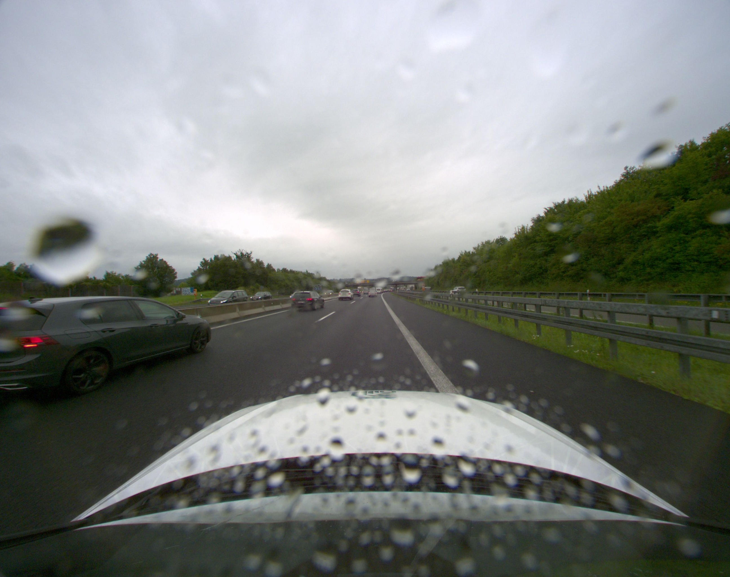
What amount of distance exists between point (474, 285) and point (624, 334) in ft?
190

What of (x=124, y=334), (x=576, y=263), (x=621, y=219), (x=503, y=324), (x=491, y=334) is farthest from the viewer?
(x=576, y=263)

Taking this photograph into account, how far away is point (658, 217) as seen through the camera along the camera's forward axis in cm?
2281

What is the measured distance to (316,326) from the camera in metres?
11.6

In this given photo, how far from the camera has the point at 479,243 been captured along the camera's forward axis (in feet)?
255

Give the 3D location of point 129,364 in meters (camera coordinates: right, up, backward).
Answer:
(-4.29, -1.36, -4.86)

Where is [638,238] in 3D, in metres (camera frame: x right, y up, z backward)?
(22.43, 4.00, -22.84)

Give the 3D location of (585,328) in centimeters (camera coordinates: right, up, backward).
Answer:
(487, -92, -619)

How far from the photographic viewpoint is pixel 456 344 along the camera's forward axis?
7399 mm

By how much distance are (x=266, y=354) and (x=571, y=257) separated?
34.2m

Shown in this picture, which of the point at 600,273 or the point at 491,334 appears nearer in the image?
the point at 491,334

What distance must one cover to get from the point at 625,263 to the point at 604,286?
2574mm

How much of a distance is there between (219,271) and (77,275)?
3789cm

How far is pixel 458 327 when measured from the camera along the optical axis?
10680mm

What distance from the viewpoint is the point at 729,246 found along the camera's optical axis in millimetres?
16587

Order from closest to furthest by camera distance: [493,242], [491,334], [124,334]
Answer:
[124,334] < [491,334] < [493,242]

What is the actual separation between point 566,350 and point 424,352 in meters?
3.23

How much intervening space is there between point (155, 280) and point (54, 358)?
174 ft

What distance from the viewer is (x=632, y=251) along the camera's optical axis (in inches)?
916

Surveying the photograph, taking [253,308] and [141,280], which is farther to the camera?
[141,280]

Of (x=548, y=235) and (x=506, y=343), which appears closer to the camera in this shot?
(x=506, y=343)

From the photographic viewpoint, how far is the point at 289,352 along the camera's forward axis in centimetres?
680

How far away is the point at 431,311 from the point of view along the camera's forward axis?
18.2m
